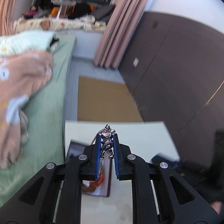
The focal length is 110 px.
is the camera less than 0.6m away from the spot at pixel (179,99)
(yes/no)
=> no
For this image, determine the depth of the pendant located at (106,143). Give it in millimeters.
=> Depth: 121mm.
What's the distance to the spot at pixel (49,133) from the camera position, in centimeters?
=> The spot at pixel (49,133) sits about 26.9cm away.
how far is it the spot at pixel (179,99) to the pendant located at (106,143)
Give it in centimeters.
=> I get 85.8cm.
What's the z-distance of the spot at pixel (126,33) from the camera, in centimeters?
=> Maybe 125.0cm.
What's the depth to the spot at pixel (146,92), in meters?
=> Estimated at 1.124m.
